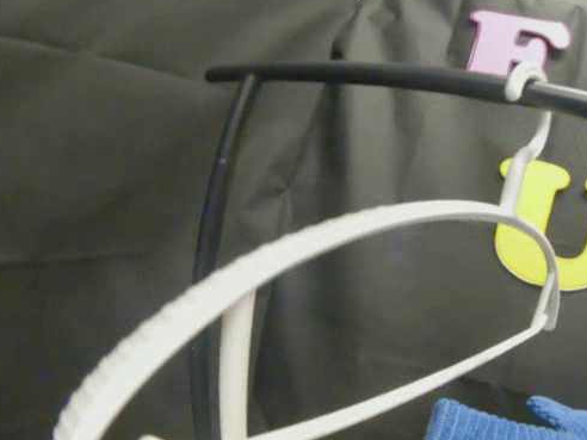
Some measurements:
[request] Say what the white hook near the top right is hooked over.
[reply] a black bar
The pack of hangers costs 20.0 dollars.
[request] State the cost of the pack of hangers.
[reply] The pack of hangers costs 20.0 dollars.
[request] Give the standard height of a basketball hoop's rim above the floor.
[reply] 10 feet (about 3.05 m)
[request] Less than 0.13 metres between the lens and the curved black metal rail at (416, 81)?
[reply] Nope
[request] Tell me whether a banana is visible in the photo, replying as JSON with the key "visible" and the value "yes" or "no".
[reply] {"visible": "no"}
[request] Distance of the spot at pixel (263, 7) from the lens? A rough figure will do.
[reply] Around 0.91 metres
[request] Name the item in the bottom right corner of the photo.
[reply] a blue knitted item
